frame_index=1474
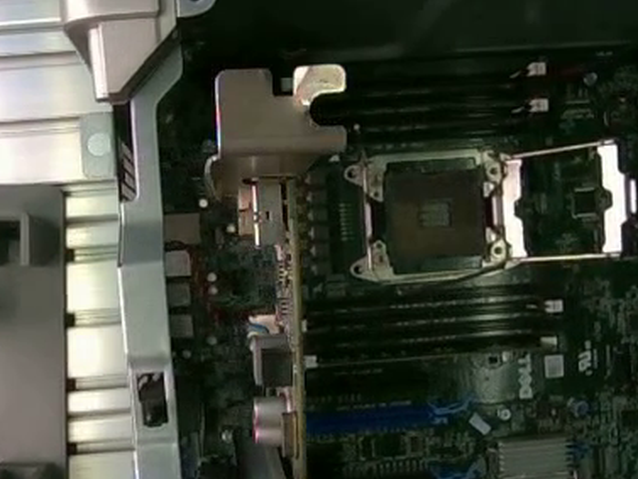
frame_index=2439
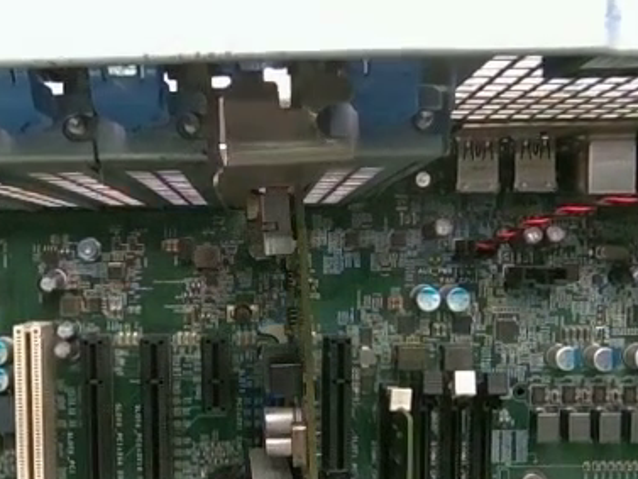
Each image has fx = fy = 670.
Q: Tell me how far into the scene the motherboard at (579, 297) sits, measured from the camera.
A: 23.5 centimetres
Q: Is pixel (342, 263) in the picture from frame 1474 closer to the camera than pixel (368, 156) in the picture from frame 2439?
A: no
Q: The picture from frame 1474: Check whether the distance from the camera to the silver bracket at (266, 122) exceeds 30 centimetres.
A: no
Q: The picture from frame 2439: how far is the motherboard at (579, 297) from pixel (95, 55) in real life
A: 20.0 centimetres
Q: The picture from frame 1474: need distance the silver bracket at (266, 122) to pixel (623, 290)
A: 34.5 centimetres
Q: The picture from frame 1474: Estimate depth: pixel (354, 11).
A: 31.0 centimetres
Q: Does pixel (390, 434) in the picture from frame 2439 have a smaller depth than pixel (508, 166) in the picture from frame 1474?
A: yes
